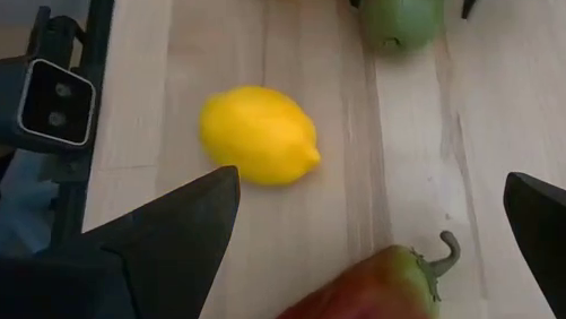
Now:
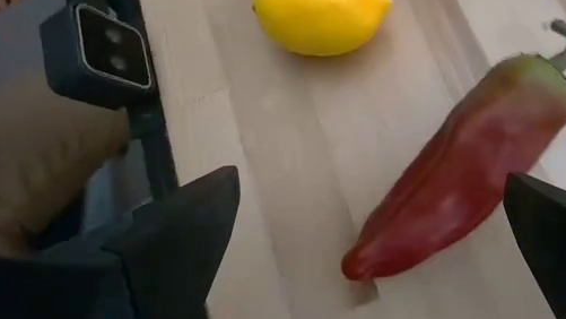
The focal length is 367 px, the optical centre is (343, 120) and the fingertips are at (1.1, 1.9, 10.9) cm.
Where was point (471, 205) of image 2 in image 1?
out of view
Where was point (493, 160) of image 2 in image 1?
out of view
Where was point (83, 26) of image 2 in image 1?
[32, 81]
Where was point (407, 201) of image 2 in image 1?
out of view
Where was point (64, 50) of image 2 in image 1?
[4, 101]
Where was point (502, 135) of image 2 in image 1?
out of view
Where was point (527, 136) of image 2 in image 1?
out of view
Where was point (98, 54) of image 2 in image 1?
[37, 111]
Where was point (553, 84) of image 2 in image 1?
[419, 296]
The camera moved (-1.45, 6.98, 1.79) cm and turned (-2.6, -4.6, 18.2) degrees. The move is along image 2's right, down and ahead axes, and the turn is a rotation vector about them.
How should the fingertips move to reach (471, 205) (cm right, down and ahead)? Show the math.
In image 1: out of view, so can't triangulate
Estimated depth ≈ 14.8 cm
Right of the camera = (x - centre x) * depth / focal length = (471 - 343) * 14.8 / 367 = 5.2 cm
Down from the camera = (y - centre y) * depth / focal length = (205 - 120) * 14.8 / 367 = 3.4 cm
From the fingertips = (right, down, depth) - fingertips = (5.2, 3.4, 14.8) - (1.1, 1.9, 10.9) = (4.1, 1.5, 3.9) cm
Between the fingers? no
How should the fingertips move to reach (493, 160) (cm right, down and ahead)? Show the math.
In image 1: out of view, so can't triangulate
Estimated depth ≈ 14.7 cm
Right of the camera = (x - centre x) * depth / focal length = (493 - 343) * 14.7 / 367 = 6.0 cm
Down from the camera = (y - centre y) * depth / focal length = (160 - 120) * 14.7 / 367 = 1.6 cm
From the fingertips = (right, down, depth) - fingertips = (6.0, 1.6, 14.7) - (1.1, 1.9, 10.9) = (4.9, -0.3, 3.8) cm
Between the fingers? no
